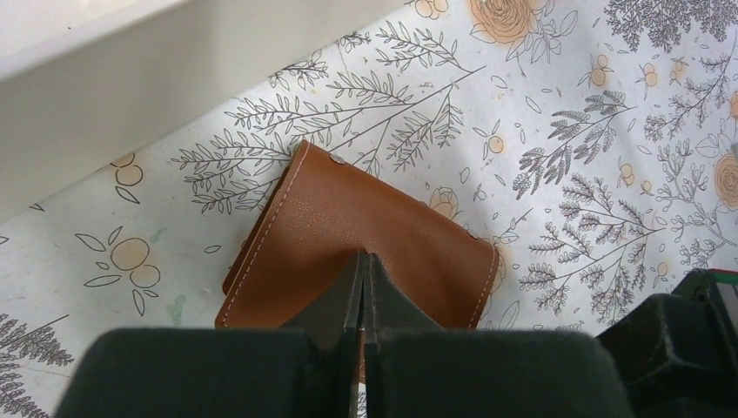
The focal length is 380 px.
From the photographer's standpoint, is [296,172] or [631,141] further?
[631,141]

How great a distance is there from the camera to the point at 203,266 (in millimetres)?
145

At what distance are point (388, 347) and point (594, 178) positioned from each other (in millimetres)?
226

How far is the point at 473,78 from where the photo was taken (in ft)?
0.627

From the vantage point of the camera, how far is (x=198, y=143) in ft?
0.478

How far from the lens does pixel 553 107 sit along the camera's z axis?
0.209 meters

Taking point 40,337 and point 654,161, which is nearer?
point 40,337

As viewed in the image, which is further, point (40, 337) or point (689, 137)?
point (689, 137)

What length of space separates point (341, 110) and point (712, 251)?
0.900 ft

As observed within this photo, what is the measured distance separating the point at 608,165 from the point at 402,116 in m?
0.138

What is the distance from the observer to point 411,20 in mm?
180

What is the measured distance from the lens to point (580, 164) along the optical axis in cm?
21.5

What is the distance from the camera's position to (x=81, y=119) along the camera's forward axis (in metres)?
0.092

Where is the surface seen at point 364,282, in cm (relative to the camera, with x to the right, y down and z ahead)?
(-0.2, 2.1, 11.1)

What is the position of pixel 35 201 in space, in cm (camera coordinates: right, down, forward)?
(-11.4, -0.4, 12.5)

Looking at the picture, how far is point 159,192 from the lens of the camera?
14.1 cm

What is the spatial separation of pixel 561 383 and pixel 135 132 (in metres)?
0.137

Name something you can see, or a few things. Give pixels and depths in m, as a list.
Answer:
- brown leather card holder (365, 228): 0.152 m
